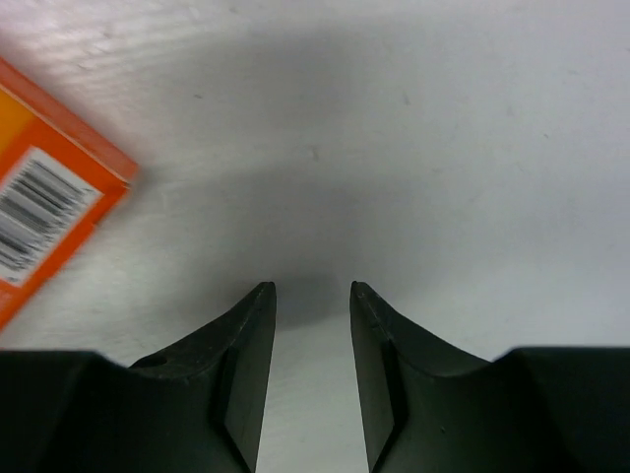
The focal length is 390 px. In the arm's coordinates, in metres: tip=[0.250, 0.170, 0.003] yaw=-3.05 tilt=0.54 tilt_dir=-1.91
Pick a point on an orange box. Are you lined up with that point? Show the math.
Orange box: at (64, 176)
Going straight down, the gripper lands at: (303, 280)
Gap right in the picture ≈ -0.067 m
Gap up in the picture ≈ 0.051 m
Picture right, in the arm's axes = (cos(yaw), sin(yaw)) = (cos(-3.05), sin(-3.05)) = (-0.996, -0.091)
Picture up, in the arm's axes = (-sin(yaw), cos(yaw)) = (0.091, -0.996)
Move = gap right × picture right + gap up × picture up = -0.067 × (-0.996, -0.091) + 0.051 × (0.091, -0.996) = (0.071, -0.045) m
New position = tip + move = (0.250, 0.170) + (0.071, -0.045) = (0.321, 0.125) m
Length of the move = √(0.071² + (-0.045)²) = 0.084 m
Lined up (within 0.02 m)? 0.084 ≥ 0.02, so no
